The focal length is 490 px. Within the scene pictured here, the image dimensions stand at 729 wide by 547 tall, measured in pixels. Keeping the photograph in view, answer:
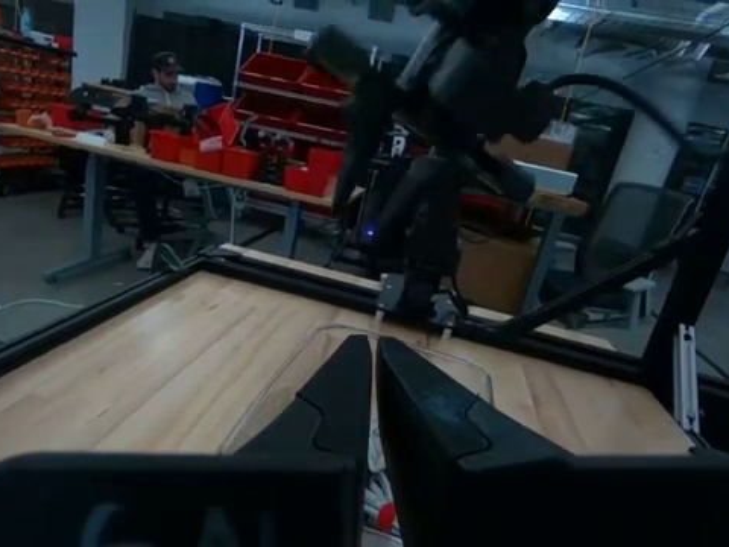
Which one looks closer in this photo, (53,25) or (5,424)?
(5,424)

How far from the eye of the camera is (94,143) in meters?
2.36

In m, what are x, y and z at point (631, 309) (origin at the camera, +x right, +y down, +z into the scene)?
(1.359, 0.184, 2.589)

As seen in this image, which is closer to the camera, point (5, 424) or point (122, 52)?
point (5, 424)

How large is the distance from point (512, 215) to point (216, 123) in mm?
1559

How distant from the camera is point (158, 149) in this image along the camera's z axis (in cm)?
232.3

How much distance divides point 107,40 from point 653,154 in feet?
17.66

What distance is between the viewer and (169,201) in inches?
138.51

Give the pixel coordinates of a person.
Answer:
(161, 75)

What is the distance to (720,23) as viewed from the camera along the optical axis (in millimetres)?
4492

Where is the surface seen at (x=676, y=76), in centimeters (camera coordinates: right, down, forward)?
(286.3, -180.9, 468.4)

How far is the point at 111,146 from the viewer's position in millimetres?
2384

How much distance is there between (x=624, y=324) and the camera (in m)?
2.61

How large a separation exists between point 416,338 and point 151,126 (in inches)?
91.45

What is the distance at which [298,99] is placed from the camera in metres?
4.13

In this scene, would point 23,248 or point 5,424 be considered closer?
point 5,424

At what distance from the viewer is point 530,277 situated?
8.155 feet

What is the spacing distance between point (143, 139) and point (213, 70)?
2.60 m
